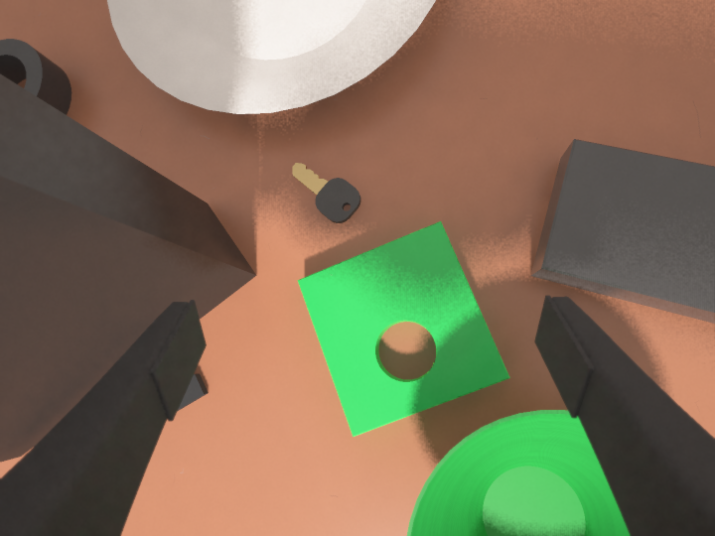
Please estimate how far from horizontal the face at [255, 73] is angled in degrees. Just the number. 25
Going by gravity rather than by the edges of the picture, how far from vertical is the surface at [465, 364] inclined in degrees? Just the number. 90
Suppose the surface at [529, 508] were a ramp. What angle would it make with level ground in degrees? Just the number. 0
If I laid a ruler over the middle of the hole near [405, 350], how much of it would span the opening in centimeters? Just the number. 2.5
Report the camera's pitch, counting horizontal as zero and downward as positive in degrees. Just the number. 77
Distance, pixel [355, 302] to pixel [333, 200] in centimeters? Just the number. 5.0
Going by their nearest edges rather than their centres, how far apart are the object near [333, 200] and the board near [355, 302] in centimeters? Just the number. 2.0
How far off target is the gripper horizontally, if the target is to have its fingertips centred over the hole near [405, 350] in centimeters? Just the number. 1.2
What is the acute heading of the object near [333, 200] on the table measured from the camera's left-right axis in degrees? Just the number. 41
